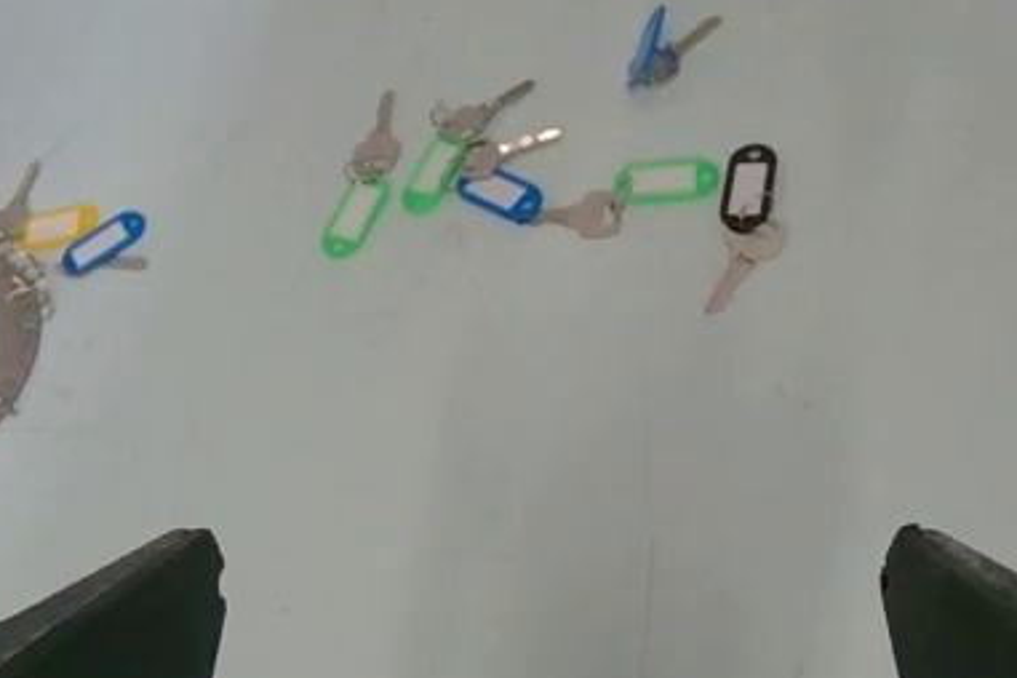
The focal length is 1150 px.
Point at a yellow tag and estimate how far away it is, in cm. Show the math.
Location: (49, 230)
Edge pixels: (18, 240), (101, 217)
Size in the image = √((101 − 18)² + (240 − 217)²) = 86 px
Actual size ≈ 4.9 cm
Distance = focal length × actual size ÷ size in the image = 1150 × 4.9 ÷ 86 = 65.5 cm
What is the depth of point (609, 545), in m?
0.461
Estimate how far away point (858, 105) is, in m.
0.524
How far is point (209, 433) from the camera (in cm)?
53.4
